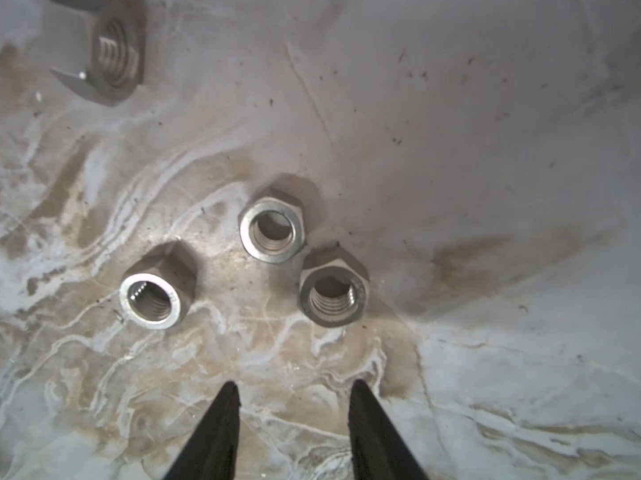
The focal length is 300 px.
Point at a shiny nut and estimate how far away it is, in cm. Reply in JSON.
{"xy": [261, 231], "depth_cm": 10.7}
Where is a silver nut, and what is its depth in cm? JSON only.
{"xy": [92, 32], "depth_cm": 7.2}
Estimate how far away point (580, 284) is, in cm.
10.6
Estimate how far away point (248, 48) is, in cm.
8.9
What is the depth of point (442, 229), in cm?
10.3
